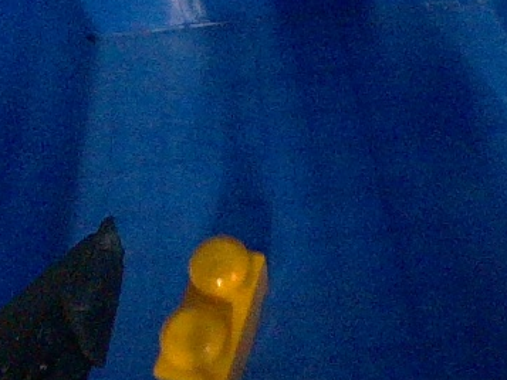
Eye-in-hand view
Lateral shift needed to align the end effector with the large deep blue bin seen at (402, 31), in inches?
2.6 in right

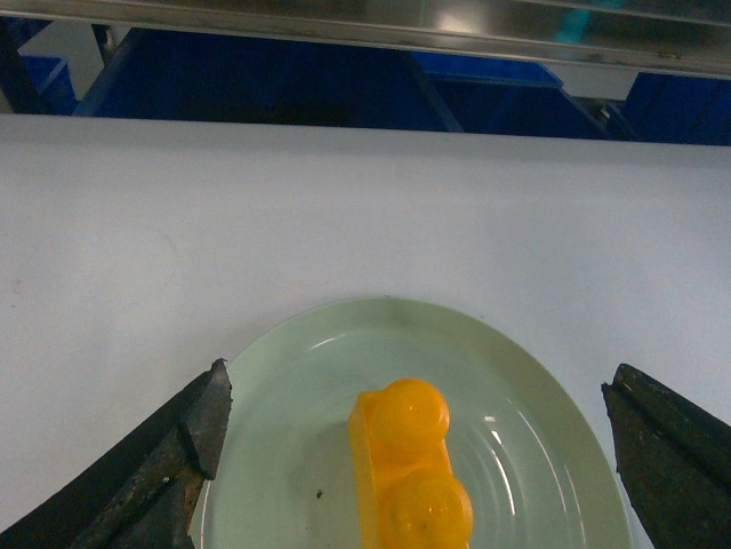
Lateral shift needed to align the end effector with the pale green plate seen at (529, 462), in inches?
2.4 in right

